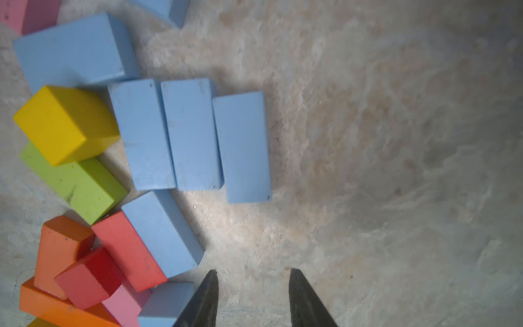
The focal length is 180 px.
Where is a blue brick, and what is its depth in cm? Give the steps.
Pixel: (240, 109)
Endpoints: (220, 151), (267, 145)
Size in the image = √((267 − 220)² + (151 − 145)²) = 47 px
Actual size ≈ 3.0 cm
Depth = focal length × actual size ÷ size in the image = 180 × 3.0 ÷ 47 = 11.5 cm
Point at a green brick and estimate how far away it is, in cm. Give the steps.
Pixel: (82, 182)
Endpoints: (55, 192), (87, 159)
Size in the image = √((87 − 55)² + (192 − 159)²) = 46 px
Actual size ≈ 3.1 cm
Depth = focal length × actual size ÷ size in the image = 180 × 3.1 ÷ 46 = 12.1 cm
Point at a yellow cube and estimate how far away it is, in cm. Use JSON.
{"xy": [66, 120], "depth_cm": 10.0}
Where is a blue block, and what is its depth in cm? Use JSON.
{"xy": [77, 53], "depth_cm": 10.5}
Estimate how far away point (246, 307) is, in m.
0.162
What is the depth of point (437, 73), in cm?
10.8
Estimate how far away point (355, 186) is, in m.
0.128
